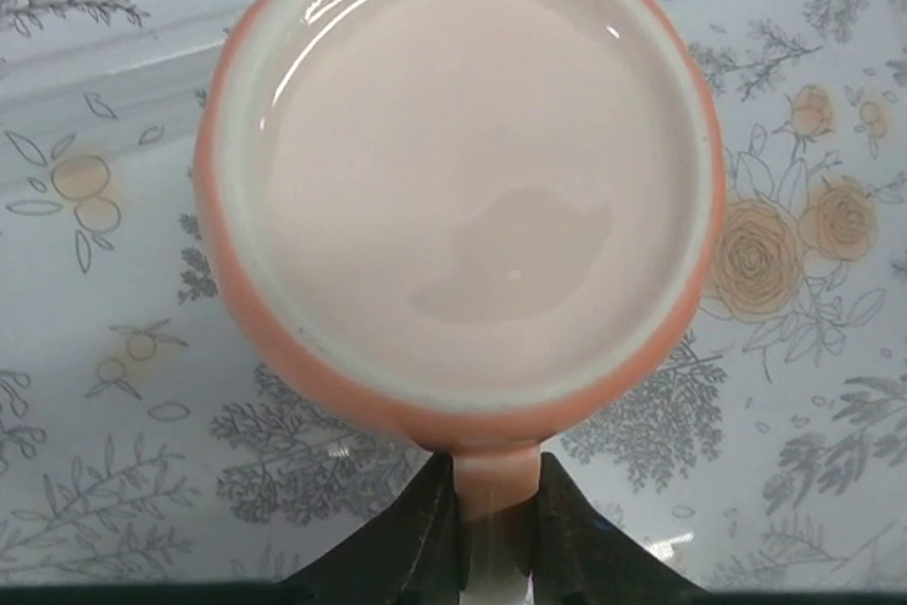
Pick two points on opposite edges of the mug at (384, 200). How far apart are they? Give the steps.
Actual size ≈ 7.8 cm
Edge pixels: (199, 200), (721, 200)
Size in the image = 721 - 199 = 522 px
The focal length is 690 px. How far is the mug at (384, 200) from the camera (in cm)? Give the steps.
Distance from the camera = focal length × actual size / size in the image = 690 × 7.8 / 522 = 10.3 cm
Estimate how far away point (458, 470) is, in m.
0.111
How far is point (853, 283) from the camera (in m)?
0.239
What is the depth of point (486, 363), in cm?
9.5
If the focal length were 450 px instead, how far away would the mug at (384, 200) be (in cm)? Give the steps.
Distance from the camera = focal length × actual size / size in the image = 450 × 7.8 / 522 = 6.7 cm
